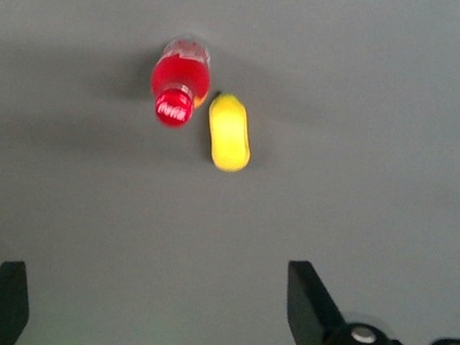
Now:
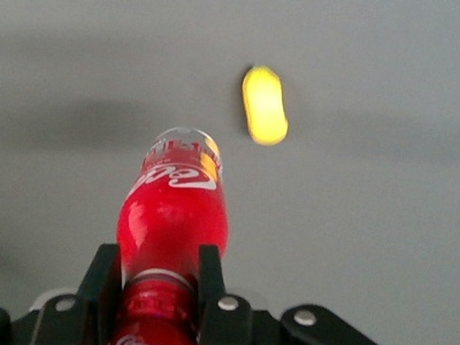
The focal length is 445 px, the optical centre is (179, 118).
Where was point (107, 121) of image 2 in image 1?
[72, 132]
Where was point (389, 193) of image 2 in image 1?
[349, 235]
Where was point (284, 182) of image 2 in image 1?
[244, 212]
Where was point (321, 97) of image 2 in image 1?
[287, 130]
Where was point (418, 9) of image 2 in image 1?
[387, 54]
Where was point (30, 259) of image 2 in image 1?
out of view
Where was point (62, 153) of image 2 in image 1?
[24, 160]
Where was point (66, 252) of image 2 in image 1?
hidden
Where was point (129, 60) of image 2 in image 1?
[99, 74]
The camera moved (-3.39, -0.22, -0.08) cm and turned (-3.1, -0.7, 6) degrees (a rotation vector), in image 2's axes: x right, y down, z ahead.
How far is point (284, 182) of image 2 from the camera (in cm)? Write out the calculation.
Match in image 1: (244, 212)
Lens distortion: small
With the camera's turn undone = (244, 212) rotated by (3.1, 0.7, -6) degrees = (257, 180)
Parallax in x = 257 - 284 = -27 px
Pixels from centre = 257 - 179 = 78 px
Depth = (focal length * move right - pixels from centre * move ahead) / parallax = (445 * (-3.39) - 78 * (-0.08)) / (-27) = (-1508.55 - (-6.24)) / (-27) = -1502.31 / (-27) = 55.6 cm
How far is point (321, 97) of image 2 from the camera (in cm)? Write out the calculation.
Match in image 1: (287, 130)
Lens distortion: small
With the camera's turn undone = (287, 130) rotated by (3.1, 0.7, -6) degrees = (292, 94)
Parallax in x = 292 - 321 = -29 px
Pixels from centre = 292 - 179 = 113 px
Depth = (focal length * move right - pixels from centre * move ahead) / parallax = (445 * (-3.39) - 113 * (-0.08)) / (-29) = (-1508.55 - (-9.04)) / (-29) = -1499.51 / (-29) = 51.7 cm
